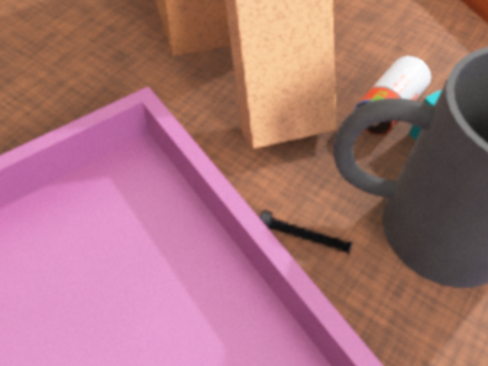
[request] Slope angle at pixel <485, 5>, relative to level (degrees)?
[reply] 90 deg
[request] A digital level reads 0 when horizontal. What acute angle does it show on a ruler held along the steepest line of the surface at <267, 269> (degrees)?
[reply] 89 deg
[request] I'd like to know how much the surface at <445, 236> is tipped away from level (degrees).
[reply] 90 deg
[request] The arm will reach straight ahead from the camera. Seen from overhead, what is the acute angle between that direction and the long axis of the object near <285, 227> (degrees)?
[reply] 73 deg
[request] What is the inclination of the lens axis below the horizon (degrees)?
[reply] 56 deg
